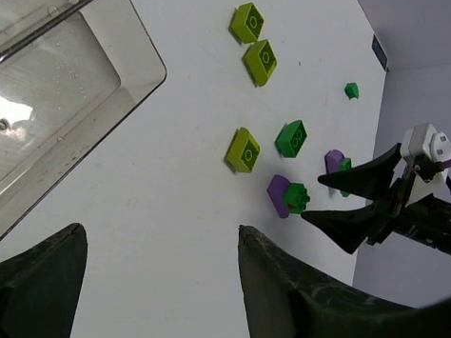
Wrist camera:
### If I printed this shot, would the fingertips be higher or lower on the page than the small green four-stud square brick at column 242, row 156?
lower

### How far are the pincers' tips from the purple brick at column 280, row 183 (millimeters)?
414

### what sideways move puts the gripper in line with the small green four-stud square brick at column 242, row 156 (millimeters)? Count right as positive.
+85

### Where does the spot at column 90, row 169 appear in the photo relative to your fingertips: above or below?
above

